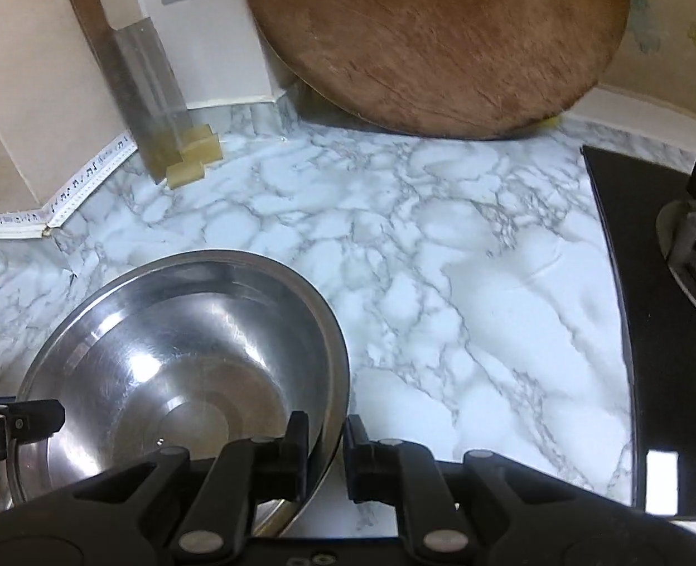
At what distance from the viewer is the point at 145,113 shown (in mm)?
411

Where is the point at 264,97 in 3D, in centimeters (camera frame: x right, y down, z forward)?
(-9.5, -21.9, 44.9)

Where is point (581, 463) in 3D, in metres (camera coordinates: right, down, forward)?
(0.134, 0.097, 0.191)

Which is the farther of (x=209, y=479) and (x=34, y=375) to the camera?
(x=34, y=375)

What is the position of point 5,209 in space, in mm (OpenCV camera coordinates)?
(-373, -94, 340)

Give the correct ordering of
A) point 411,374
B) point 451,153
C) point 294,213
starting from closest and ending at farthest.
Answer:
1. point 411,374
2. point 294,213
3. point 451,153

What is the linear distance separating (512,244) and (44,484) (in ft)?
1.13

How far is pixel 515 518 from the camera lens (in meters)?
0.06

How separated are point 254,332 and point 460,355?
0.420 ft

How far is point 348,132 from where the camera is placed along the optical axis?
0.47 m

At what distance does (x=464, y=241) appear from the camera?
0.32 metres

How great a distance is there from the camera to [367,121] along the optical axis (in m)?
0.49

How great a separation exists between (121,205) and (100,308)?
26.8 cm

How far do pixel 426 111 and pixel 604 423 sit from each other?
34.9 cm

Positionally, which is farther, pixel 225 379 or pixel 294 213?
pixel 294 213

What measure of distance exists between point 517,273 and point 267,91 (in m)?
0.34

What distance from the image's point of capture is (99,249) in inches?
14.90

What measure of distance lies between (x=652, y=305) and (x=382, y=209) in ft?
0.79

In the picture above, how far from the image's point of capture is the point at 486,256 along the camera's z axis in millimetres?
309

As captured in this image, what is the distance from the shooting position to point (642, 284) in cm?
26.8

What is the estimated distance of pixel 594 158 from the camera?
1.299 feet

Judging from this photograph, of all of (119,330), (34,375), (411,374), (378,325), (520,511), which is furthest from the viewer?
(378,325)

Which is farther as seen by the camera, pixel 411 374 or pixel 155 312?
pixel 411 374
